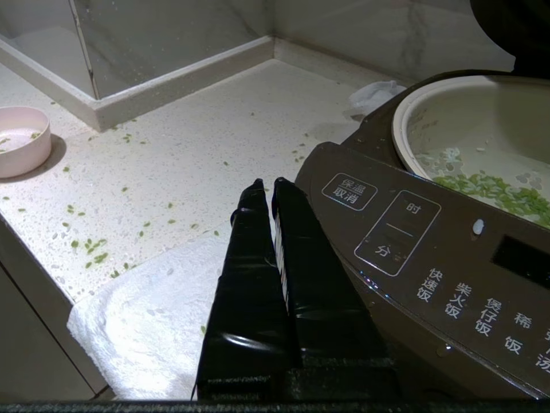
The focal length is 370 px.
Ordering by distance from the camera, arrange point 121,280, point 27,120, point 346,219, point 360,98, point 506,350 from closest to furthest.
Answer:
point 506,350 → point 346,219 → point 121,280 → point 27,120 → point 360,98

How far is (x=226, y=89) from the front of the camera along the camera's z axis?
0.667 metres

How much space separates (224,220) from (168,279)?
10.0 cm

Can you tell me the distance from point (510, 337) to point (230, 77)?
2.141 feet

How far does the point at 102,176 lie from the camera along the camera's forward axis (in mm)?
475

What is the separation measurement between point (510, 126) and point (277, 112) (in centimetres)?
34.2

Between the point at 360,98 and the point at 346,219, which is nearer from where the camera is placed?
the point at 346,219

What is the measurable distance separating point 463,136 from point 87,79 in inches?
19.23

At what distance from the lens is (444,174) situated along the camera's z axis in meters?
0.378

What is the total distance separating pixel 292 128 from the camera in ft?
1.924

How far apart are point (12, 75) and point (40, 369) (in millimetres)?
594

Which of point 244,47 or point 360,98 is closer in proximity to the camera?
point 360,98

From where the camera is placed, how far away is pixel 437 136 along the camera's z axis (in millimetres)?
359

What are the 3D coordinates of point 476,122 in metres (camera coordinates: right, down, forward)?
(0.194, -0.081, 0.370)

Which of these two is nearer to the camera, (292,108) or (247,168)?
(247,168)

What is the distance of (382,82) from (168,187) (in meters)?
0.376

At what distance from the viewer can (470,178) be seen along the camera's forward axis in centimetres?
38.9

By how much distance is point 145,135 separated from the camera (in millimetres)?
547

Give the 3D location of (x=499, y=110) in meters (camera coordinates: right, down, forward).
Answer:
(0.210, -0.090, 0.362)

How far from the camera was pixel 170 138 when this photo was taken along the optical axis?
21.52 inches

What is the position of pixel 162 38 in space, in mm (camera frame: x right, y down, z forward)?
(-176, -264, 570)

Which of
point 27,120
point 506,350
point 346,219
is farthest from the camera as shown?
point 27,120

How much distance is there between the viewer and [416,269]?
166 millimetres
